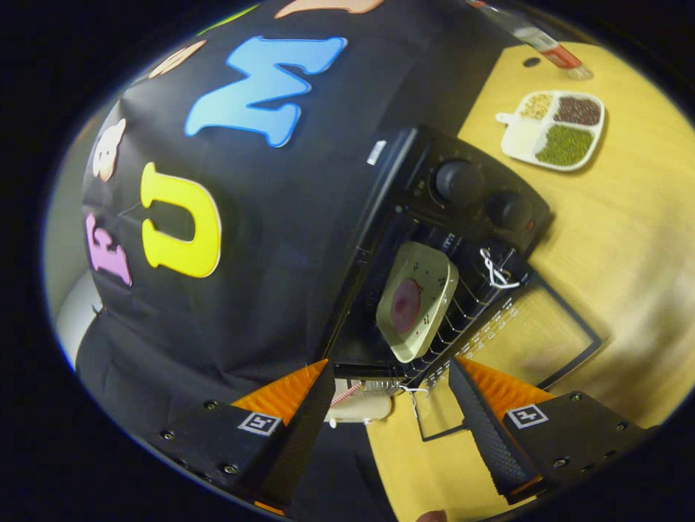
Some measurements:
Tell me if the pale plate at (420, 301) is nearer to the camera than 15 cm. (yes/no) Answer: No
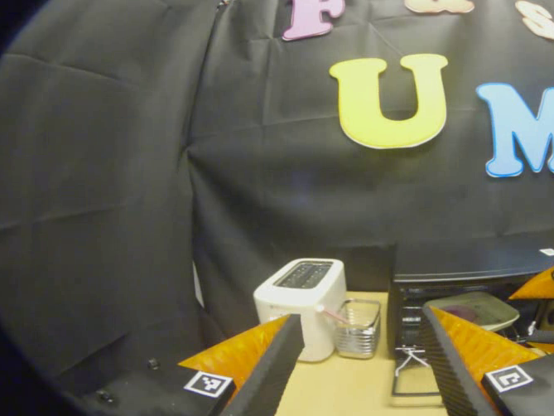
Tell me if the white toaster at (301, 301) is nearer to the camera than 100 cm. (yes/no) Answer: Yes
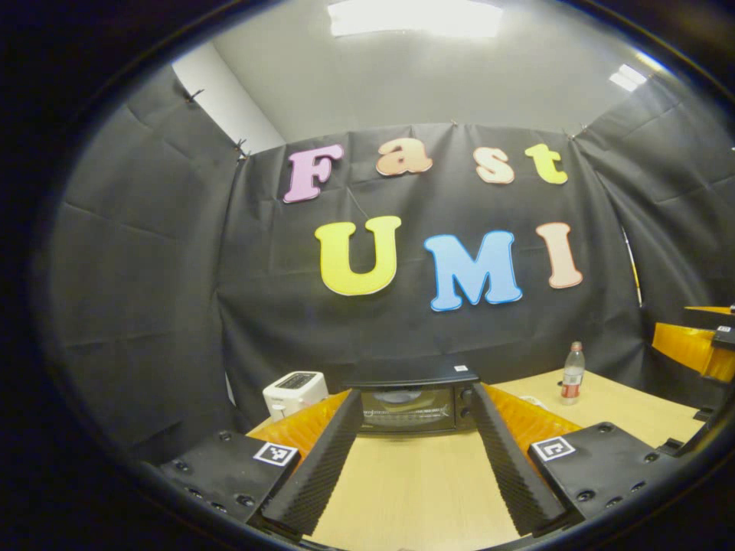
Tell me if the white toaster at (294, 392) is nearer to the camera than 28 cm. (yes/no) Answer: No
